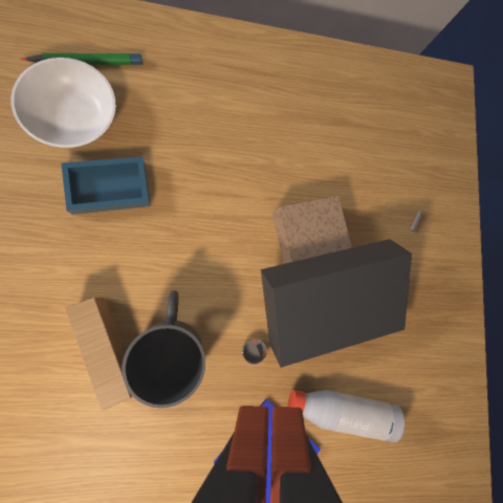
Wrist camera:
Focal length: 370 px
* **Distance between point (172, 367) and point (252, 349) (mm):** 101
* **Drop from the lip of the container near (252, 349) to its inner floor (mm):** 13
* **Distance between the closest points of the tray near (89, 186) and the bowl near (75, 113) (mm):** 17
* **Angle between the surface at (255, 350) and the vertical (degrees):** 90
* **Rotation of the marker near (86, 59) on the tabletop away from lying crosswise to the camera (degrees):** 8
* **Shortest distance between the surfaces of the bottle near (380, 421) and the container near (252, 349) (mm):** 53
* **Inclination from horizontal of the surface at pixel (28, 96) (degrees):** 51
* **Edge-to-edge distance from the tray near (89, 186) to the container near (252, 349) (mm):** 214
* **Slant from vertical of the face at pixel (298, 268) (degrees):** 32
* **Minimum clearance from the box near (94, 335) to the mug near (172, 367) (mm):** 9
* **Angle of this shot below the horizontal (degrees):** 79
